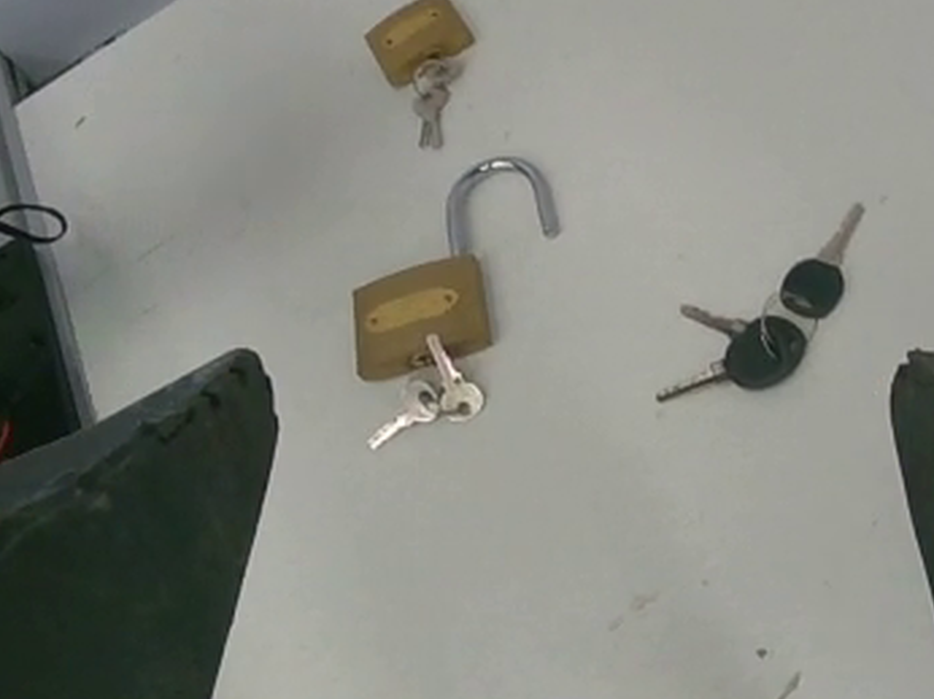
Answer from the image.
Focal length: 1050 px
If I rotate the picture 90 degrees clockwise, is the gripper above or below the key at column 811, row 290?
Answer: above
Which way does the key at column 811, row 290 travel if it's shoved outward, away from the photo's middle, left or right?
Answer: right
